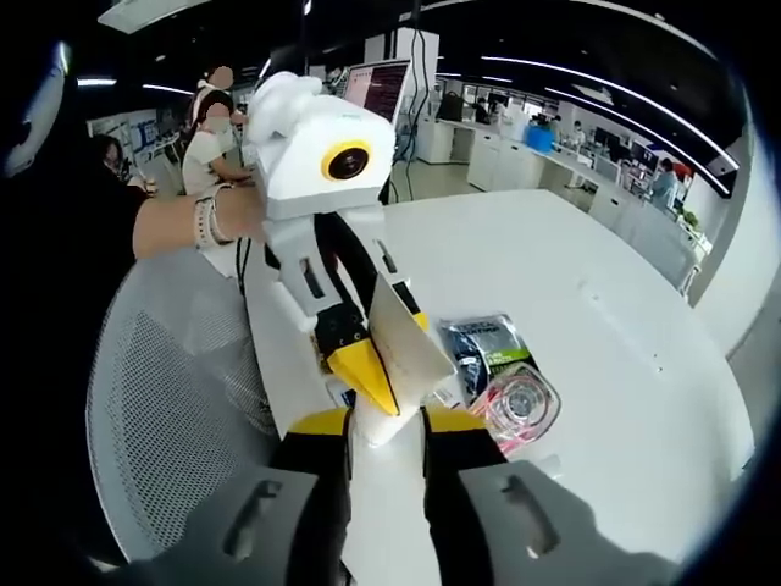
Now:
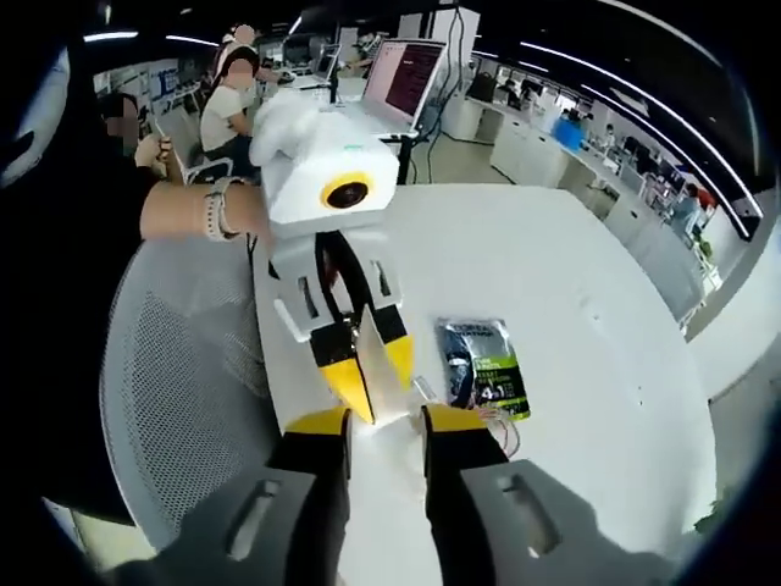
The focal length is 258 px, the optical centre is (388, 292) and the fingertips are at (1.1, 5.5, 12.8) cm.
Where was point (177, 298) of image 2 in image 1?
[172, 321]
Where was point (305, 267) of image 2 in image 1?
[306, 248]
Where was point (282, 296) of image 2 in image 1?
[283, 279]
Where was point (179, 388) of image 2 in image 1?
[177, 417]
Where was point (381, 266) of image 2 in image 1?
[383, 246]
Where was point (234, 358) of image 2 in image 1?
[236, 395]
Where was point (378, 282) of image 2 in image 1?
[383, 261]
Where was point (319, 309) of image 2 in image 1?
[324, 289]
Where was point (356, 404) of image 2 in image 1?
[373, 389]
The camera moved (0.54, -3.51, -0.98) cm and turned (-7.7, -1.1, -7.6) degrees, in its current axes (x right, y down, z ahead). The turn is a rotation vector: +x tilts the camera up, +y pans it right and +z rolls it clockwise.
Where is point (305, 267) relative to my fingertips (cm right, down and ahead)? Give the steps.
Same point in image 1: (306, 248)
Lens distortion: small
Without the rotation = (306, 248) rotated by (7.7, 1.1, 7.6) degrees = (318, 201)
Parallax in y = 201 - 267 = -66 px
Pixels from centre = 201 - 292 = -91 px
Depth = (focal length * move down - pixels from centre * move ahead) / parallax = (258 * (-3.51) - (-91) * (-0.98)) / (-66) = (-905.58 - 89.18) / (-66) = -994.76 / (-66) = 15.1 cm
Right of the camera: about -5.1 cm
Down from the camera: about -1.5 cm
Offset = (right, down, depth) - fingertips = (-5.1, -1.5, 15.1) - (1.1, 5.5, 12.8) = (-6.2, -7.0, 2.3) cm
Between the fingers? no
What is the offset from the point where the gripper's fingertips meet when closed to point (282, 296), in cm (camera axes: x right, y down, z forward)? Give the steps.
Same point in image 1: (283, 279)
Lens distortion: small
Without the rotation = (283, 279) rotated by (7.7, 1.1, 7.6) degrees = (292, 230)
Parallax in y = 230 - 296 = -66 px
Pixels from centre = 230 - 292 = -62 px
Depth = (focal length * move down - pixels from centre * move ahead) / parallax = (258 * (-3.51) - (-62) * (-0.98)) / (-66) = (-905.58 - 60.76) / (-66) = -966.34 / (-66) = 14.6 cm
Right of the camera: about -6.4 cm
Down from the camera: about 0.2 cm
Offset = (right, down, depth) - fingertips = (-6.4, 0.2, 14.6) - (1.1, 5.5, 12.8) = (-7.5, -5.3, 1.8) cm
Between the fingers? no
